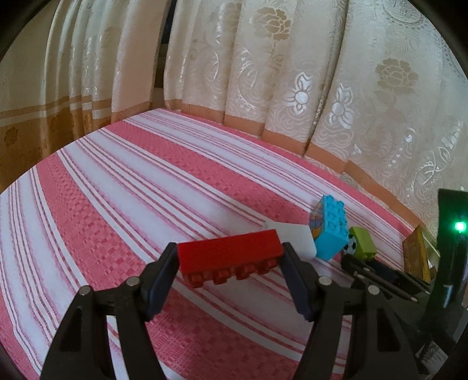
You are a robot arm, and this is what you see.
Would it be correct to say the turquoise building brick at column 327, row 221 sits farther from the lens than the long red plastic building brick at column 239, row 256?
yes
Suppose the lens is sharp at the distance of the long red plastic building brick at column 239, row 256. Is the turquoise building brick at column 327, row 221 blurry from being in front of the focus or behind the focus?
behind the focus
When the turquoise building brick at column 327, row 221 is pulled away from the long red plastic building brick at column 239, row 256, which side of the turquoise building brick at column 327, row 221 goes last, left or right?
left
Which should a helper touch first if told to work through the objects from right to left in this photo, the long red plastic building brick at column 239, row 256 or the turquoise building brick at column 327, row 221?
the turquoise building brick
